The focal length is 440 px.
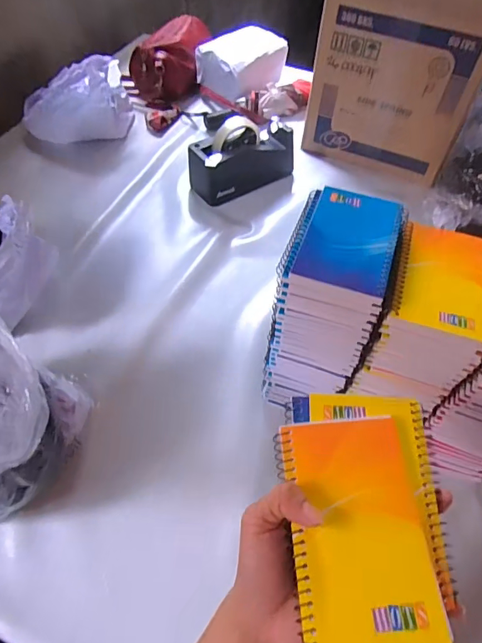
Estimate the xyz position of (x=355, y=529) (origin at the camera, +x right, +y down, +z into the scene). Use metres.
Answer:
(0.072, 0.130, 0.277)

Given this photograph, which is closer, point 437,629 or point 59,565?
point 437,629

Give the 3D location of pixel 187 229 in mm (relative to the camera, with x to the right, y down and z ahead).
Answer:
(-93, -159, 764)

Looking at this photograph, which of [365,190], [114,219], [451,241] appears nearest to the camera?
[451,241]

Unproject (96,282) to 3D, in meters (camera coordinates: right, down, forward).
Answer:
(-0.227, -0.062, 0.696)

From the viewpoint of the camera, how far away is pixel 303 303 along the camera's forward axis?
1.328 feet

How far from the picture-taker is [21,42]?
95.0 cm

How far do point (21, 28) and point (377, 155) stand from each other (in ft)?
2.59

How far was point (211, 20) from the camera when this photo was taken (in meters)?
1.56

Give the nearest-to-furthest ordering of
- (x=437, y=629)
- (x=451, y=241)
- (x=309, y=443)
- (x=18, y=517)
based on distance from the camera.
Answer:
(x=437, y=629)
(x=309, y=443)
(x=451, y=241)
(x=18, y=517)

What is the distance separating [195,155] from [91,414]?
1.534ft

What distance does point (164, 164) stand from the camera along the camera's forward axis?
2.804 feet

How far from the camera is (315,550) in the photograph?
0.27 m

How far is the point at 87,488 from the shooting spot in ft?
1.70

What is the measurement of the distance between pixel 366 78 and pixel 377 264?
531mm

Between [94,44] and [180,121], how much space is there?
38.2 centimetres

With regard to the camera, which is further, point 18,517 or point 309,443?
point 18,517

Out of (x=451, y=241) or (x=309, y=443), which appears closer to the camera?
(x=309, y=443)

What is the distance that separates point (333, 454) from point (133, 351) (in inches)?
15.73

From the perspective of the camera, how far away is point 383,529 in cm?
27.6

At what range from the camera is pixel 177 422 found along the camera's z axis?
0.56 m

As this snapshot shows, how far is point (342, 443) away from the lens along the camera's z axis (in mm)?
307

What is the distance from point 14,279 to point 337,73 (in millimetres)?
627
